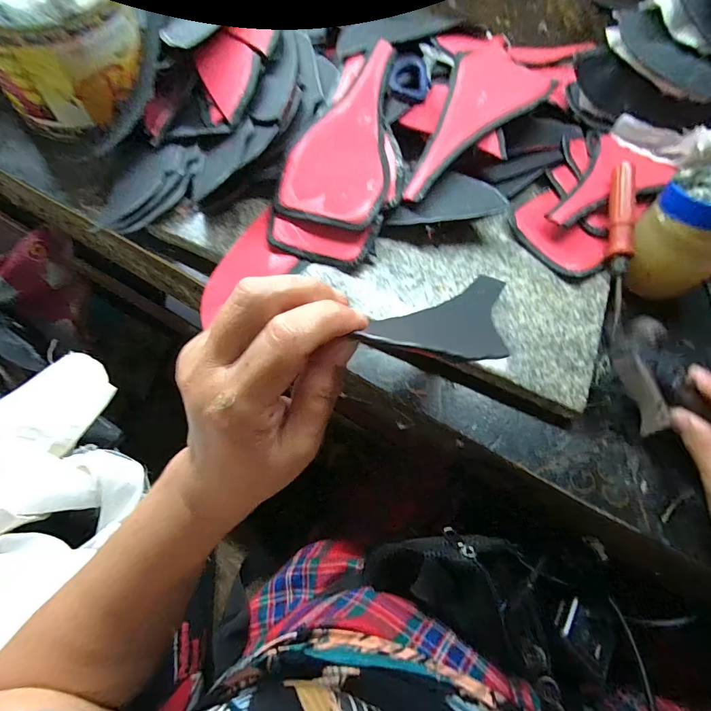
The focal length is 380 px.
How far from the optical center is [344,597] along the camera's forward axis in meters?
0.33

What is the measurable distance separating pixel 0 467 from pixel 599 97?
0.72m

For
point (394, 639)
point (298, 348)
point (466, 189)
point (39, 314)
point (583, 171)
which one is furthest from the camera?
point (39, 314)

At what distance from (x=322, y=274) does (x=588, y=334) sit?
23.3cm

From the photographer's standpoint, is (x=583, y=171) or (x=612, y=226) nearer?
(x=612, y=226)

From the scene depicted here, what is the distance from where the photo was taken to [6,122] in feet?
1.34

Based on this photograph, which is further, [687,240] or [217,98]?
[217,98]

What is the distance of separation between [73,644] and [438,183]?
1.370ft

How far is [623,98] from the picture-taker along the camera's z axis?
1.429 feet

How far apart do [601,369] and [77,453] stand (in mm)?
487

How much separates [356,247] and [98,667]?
0.33 metres

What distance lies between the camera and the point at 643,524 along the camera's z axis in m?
0.28

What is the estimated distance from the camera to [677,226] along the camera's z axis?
1.030 feet

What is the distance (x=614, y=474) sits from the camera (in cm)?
29.6

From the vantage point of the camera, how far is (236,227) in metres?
0.35

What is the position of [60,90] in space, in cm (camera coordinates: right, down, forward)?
(-27.9, -25.2, 36.4)

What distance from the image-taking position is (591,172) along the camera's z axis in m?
0.38

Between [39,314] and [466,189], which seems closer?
[466,189]

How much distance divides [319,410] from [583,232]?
13.37 inches

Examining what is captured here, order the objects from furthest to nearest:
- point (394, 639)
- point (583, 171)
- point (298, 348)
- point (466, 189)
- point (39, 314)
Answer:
1. point (39, 314)
2. point (583, 171)
3. point (466, 189)
4. point (394, 639)
5. point (298, 348)

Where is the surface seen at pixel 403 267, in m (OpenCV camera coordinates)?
(0.043, -0.079, 0.344)

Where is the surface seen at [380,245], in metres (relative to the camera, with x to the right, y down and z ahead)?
(0.023, -0.101, 0.352)

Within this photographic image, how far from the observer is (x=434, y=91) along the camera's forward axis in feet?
1.28
